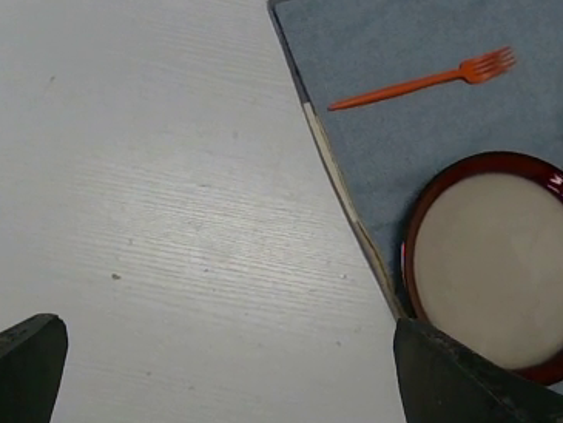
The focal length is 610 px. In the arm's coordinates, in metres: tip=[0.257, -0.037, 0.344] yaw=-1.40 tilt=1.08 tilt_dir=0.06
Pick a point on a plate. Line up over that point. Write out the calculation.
Plate: at (509, 255)
Spot straight below the gripper: (157, 362)
Gap right in the picture: about 0.300 m
Gap up in the picture: about 0.094 m
Picture right, in the arm's axes = (cos(yaw), sin(yaw)) = (cos(-1.40), sin(-1.40)) = (0.170, -0.985)
Picture up, in the arm's axes = (-sin(yaw), cos(yaw)) = (0.985, 0.170)
Move = gap right * picture right + gap up * picture up = 0.300 * (0.170, -0.985) + 0.094 * (0.985, 0.170) = (0.144, -0.280) m
Goal = tip + move = (0.257, -0.037) + (0.144, -0.280) = (0.401, -0.317) m
Length of the move = sqrt(0.144^2 + (-0.280)^2) = 0.315 m
Lined up to begin with (within 0.02 m)? 0.315 >= 0.02, so no
